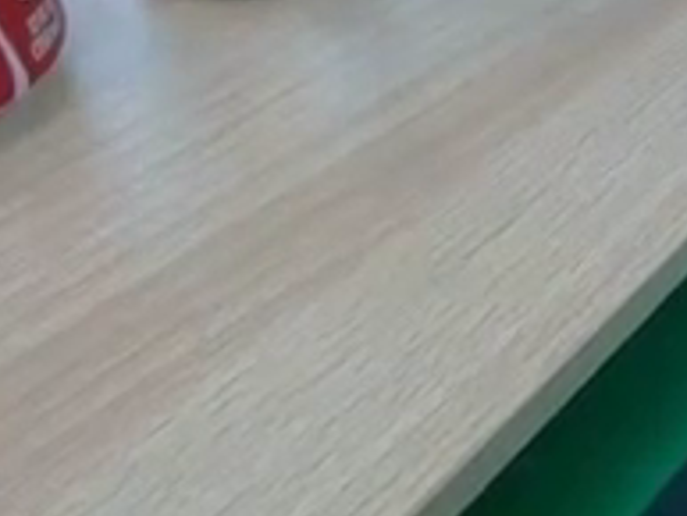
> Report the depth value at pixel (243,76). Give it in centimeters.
The camera's distance to pixel (243,76) comes out to 24.8 centimetres.
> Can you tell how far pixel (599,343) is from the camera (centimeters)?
The depth of pixel (599,343) is 19.3 centimetres.
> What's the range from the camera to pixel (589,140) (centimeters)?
The camera's distance to pixel (589,140) comes out to 22.7 centimetres.
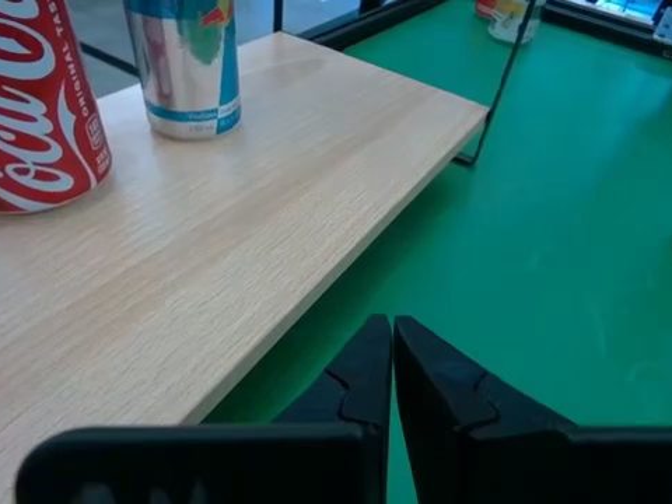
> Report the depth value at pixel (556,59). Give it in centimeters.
The camera's distance to pixel (556,59) comes out to 56.0 centimetres.
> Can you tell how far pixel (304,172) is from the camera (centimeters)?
The depth of pixel (304,172) is 25.2 centimetres.
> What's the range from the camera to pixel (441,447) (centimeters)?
The camera's distance to pixel (441,447) comes out to 6.8 centimetres.
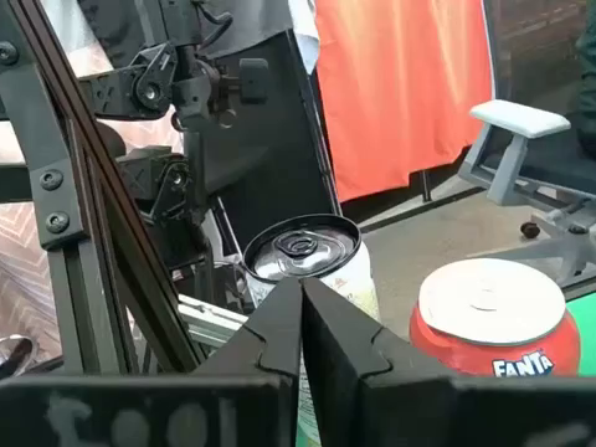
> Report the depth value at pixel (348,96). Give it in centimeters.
The camera's distance to pixel (348,96) comes out to 169.2 centimetres.
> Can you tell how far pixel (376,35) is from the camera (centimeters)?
The depth of pixel (376,35) is 163.4 centimetres.
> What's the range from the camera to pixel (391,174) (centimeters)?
The camera's distance to pixel (391,174) comes out to 188.4 centimetres.
